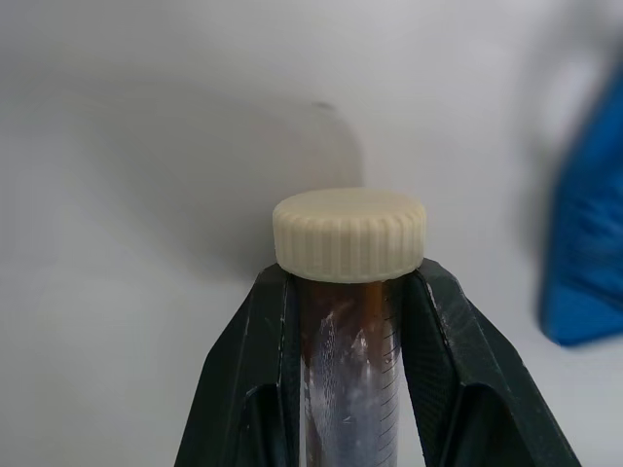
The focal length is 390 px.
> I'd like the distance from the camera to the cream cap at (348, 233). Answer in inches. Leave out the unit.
2.8
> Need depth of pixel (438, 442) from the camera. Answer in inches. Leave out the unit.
2.6
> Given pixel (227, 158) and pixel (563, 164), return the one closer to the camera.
pixel (227, 158)
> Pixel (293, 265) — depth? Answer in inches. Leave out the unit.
3.1
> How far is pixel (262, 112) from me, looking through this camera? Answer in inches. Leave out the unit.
3.5
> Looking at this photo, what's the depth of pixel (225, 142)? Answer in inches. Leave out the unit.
3.5
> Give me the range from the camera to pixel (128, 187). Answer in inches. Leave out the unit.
3.5
